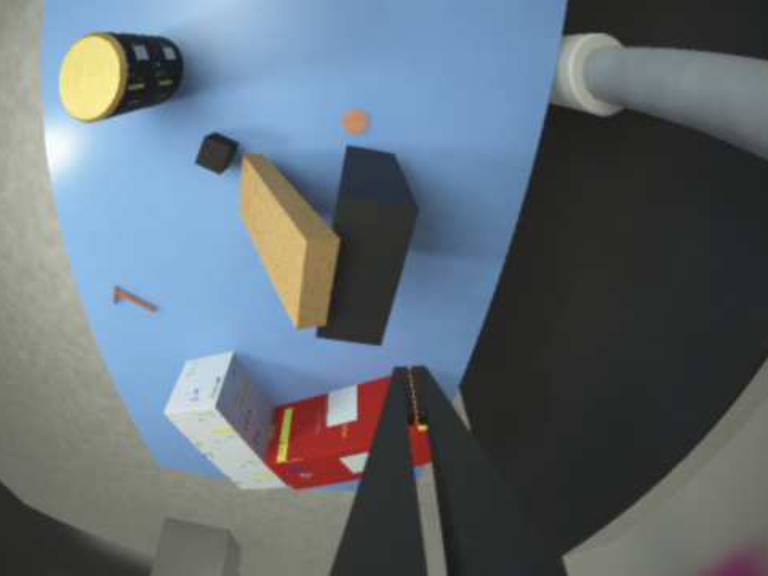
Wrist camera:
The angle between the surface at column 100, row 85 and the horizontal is 0°.
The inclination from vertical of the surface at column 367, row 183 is 0°.
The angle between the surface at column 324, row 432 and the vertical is 0°.
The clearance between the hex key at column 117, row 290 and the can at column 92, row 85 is 244 millimetres.
